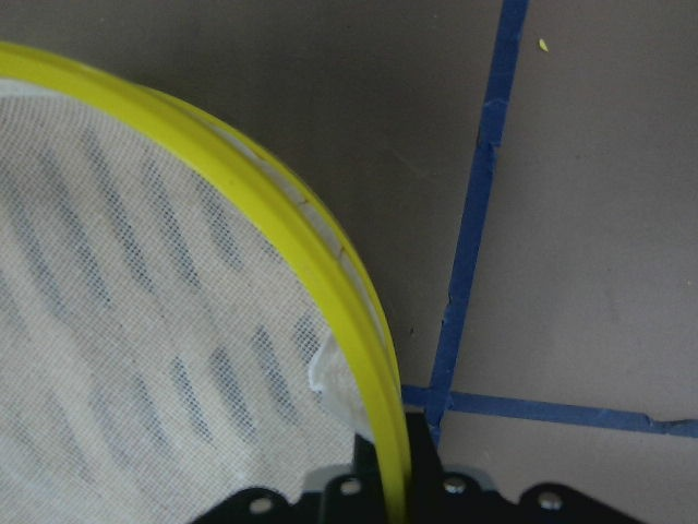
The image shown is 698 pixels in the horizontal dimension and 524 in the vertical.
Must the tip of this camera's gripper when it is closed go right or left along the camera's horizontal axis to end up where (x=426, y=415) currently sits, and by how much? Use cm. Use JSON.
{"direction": "right", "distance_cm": 2.5}

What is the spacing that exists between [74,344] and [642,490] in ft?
0.886

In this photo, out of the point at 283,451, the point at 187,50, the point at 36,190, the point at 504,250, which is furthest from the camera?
the point at 504,250

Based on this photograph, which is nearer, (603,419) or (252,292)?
(252,292)

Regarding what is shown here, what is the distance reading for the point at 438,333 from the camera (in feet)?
0.767

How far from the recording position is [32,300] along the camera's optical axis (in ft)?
0.526

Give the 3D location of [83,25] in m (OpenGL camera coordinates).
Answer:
(-0.106, 0.094, -0.200)

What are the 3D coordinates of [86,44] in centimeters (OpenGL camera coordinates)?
(-10.6, 8.7, -20.1)

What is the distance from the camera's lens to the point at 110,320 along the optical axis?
0.162 meters

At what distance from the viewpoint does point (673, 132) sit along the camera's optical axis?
8.32 inches

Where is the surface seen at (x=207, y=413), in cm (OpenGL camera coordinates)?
(-4.7, -5.0, -16.7)

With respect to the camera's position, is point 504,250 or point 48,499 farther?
point 504,250

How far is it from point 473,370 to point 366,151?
0.371 ft

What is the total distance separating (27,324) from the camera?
0.533 ft

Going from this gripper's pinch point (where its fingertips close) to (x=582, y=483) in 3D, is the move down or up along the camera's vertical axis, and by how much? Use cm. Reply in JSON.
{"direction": "down", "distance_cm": 5.4}

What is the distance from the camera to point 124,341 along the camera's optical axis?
0.164 metres

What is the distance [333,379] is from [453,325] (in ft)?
0.320

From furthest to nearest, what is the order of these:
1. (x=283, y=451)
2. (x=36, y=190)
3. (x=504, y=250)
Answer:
(x=504, y=250) → (x=283, y=451) → (x=36, y=190)

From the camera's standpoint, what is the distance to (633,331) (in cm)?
23.4

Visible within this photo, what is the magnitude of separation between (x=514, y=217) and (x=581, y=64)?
0.218ft

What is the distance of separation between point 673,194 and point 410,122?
0.388ft

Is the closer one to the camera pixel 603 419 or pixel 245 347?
pixel 245 347

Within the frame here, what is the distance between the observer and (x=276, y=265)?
0.151m

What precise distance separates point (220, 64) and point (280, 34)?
0.089 ft

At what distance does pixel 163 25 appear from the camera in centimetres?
20.0

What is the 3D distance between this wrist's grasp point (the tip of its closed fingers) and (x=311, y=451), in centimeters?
2.6

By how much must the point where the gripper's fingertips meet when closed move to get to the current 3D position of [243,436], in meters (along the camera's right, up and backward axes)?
(-0.047, 0.000, -0.007)
